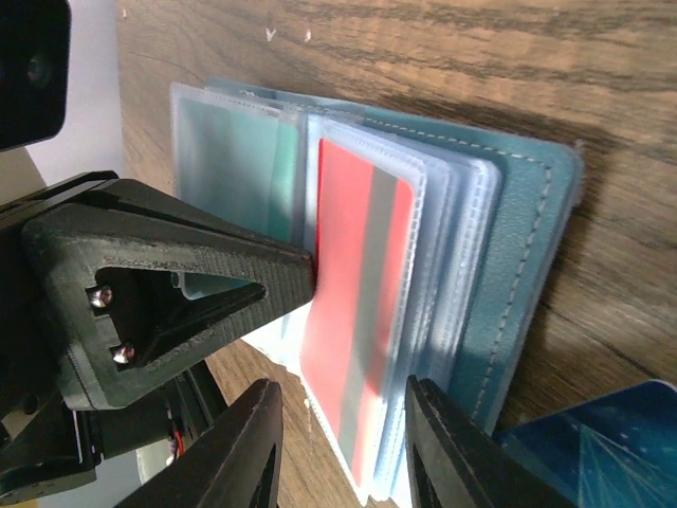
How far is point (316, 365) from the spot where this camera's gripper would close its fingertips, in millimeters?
40

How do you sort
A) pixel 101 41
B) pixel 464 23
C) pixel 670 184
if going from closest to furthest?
pixel 670 184 < pixel 464 23 < pixel 101 41

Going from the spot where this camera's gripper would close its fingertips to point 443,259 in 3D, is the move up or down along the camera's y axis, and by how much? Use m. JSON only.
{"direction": "up", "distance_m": 0.033}

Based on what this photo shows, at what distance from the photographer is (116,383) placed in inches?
5.18

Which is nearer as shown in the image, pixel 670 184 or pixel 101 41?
pixel 670 184

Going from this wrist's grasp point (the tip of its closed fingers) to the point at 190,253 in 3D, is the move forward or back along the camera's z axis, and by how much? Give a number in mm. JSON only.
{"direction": "forward", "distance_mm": 26}

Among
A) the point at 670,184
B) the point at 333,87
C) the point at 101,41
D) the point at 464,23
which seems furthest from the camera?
the point at 101,41

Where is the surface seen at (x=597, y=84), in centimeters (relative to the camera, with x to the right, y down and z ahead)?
(4.3, -2.8, 6.7)

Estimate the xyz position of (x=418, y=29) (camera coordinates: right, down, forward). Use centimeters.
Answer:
(1.9, -5.3, 9.6)

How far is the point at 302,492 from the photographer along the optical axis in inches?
7.34

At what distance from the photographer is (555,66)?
72 mm

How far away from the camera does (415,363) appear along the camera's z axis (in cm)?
9.4

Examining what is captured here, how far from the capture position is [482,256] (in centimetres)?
8.3

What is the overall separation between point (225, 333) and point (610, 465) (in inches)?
4.20

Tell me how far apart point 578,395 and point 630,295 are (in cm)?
2.2

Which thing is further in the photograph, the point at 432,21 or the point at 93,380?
the point at 93,380

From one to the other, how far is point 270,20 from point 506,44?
105 millimetres

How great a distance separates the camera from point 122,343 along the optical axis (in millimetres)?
129

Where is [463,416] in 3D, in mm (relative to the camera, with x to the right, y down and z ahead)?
(22, 29, 72)

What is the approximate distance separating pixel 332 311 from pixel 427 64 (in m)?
0.071

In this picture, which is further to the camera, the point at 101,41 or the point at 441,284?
the point at 101,41

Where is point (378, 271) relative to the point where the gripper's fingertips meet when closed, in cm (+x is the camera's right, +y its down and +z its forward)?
(0.8, -3.0, 0.2)

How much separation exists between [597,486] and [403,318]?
0.153 feet

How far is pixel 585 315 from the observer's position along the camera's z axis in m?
0.073

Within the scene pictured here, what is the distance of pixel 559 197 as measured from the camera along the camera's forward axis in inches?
2.75

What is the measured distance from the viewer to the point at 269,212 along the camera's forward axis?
0.458 ft
